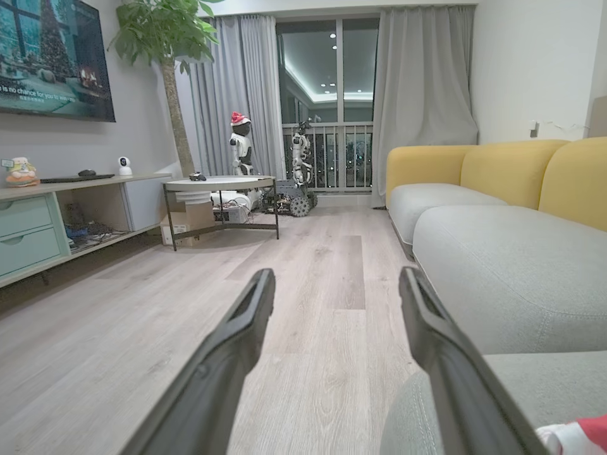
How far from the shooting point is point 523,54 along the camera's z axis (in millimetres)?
2215

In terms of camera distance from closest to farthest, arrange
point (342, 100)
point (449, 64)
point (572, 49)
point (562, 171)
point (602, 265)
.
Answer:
point (602, 265) → point (562, 171) → point (572, 49) → point (449, 64) → point (342, 100)

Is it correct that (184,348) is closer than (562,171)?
Yes

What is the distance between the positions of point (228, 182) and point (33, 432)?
1.626 m

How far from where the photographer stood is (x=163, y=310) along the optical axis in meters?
1.406

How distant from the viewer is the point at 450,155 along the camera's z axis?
2.620m

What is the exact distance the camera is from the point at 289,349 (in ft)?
3.483

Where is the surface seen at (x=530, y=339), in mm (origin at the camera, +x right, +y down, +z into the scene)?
(422, 210, 548)

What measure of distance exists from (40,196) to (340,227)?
1941mm

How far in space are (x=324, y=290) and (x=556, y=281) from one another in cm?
99.6

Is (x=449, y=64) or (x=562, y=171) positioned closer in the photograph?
(x=562, y=171)

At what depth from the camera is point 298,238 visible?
245.8cm

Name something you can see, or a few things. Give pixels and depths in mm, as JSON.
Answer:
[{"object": "cabinet", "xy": [6, 239], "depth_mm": 1407}, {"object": "round table", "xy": [220, 186], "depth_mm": 2198}, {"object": "seat", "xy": [530, 272], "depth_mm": 666}]

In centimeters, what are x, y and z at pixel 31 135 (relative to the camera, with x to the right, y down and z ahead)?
(-150.1, -50.9, 185.6)

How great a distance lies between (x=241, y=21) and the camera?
3499 millimetres

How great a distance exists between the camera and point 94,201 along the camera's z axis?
2099 mm

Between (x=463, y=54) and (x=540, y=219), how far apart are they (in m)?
2.928

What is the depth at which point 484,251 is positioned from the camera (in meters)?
0.850
